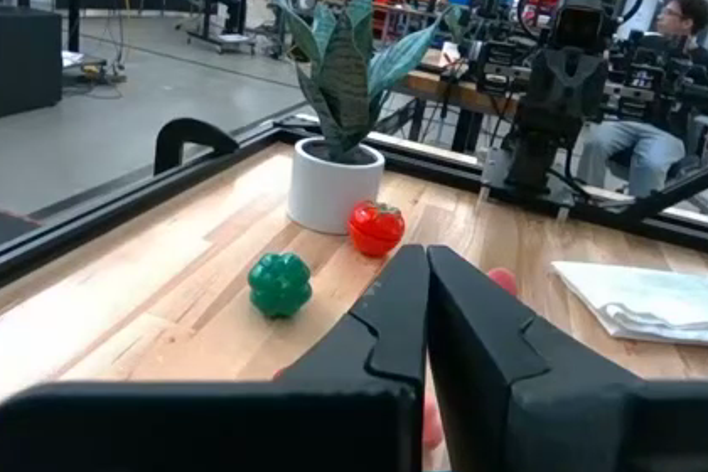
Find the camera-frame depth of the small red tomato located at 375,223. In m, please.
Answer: 0.516 meters
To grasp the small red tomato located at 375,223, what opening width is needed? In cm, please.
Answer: 5.3 centimeters
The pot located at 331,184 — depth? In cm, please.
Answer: 54.5 centimeters
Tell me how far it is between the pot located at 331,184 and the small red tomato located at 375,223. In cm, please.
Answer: 6.4 centimeters
